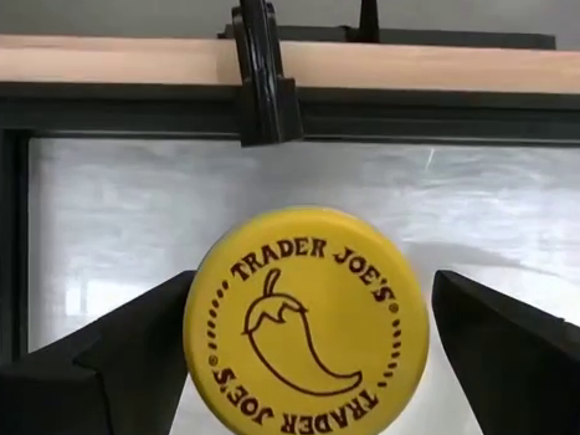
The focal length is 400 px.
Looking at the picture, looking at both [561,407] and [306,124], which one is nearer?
[561,407]

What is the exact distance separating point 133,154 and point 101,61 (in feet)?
0.135

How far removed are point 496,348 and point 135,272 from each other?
152mm

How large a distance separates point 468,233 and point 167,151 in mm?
146

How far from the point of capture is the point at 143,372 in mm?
71

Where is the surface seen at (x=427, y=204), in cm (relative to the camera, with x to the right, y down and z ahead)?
(6.5, -0.6, 18.9)

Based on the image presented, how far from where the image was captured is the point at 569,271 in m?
0.193

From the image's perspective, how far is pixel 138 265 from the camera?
0.601 ft

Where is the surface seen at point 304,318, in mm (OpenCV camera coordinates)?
(3, 19, 75)

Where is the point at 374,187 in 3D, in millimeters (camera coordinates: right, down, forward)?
(39, -14, 188)

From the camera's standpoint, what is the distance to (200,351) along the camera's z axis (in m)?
0.075

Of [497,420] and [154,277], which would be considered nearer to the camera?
[497,420]

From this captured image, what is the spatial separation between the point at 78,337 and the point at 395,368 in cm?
5.7

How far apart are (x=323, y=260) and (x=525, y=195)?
15.9cm

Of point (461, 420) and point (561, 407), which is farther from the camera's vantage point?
point (461, 420)

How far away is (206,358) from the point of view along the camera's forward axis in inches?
2.95

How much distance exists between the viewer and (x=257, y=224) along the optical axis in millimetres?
75

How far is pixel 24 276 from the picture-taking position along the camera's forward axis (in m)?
0.177

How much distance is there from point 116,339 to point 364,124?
145mm

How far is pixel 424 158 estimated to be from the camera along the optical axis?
189 mm

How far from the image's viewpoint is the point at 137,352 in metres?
0.068
